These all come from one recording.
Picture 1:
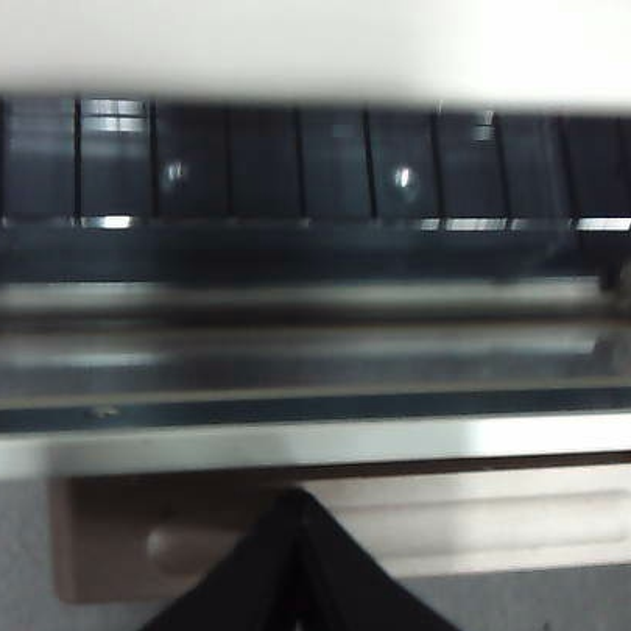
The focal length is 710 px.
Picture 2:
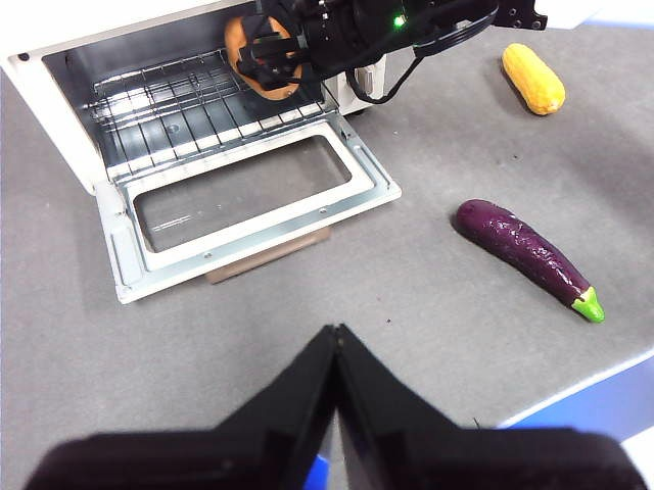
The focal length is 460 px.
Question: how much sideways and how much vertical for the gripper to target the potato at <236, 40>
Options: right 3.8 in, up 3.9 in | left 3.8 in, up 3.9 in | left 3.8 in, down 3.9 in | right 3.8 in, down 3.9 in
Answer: left 3.8 in, up 3.9 in

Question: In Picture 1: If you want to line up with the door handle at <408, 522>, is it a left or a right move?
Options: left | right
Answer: right

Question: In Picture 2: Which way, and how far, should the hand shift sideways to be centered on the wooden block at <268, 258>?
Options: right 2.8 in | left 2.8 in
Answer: left 2.8 in

